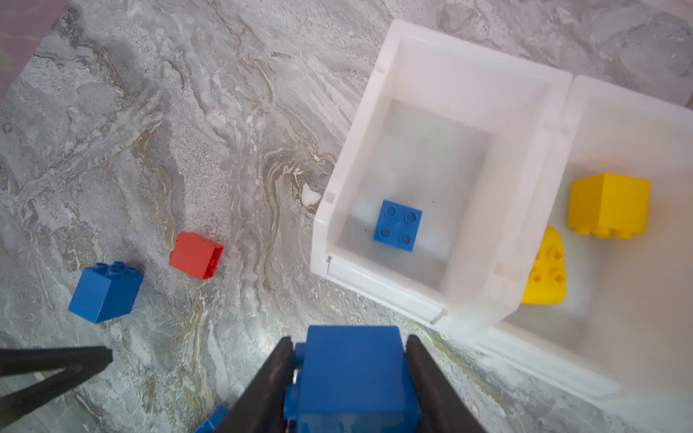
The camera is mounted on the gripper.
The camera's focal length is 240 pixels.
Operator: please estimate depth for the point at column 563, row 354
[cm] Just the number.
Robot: 17.6
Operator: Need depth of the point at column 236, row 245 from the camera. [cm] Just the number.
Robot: 24.4
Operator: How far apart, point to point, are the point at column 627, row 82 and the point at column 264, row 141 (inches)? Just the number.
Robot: 13.7
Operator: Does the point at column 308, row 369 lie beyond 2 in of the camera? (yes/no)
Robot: Yes.
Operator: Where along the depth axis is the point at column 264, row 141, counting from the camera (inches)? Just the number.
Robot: 9.9
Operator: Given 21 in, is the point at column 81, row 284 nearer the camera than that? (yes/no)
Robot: Yes.
